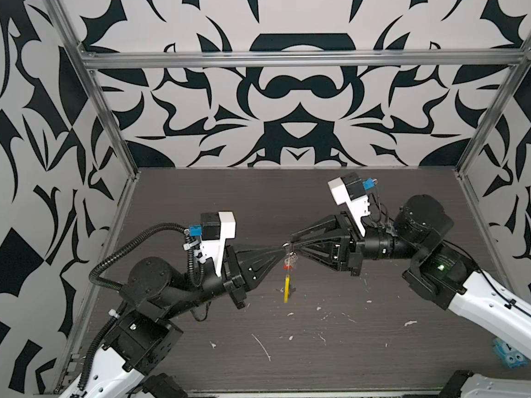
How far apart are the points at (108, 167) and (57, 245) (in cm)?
32.1
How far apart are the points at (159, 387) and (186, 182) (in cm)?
73.4
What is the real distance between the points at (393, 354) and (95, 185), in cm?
95.0
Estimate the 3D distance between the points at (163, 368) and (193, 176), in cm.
80.7
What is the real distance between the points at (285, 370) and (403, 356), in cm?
29.1
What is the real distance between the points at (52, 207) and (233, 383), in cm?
61.2
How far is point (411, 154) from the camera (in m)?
1.238
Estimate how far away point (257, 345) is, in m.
0.856
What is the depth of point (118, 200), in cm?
119.9
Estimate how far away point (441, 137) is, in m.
1.178
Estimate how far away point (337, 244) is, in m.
0.524
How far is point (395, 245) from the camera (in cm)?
53.6
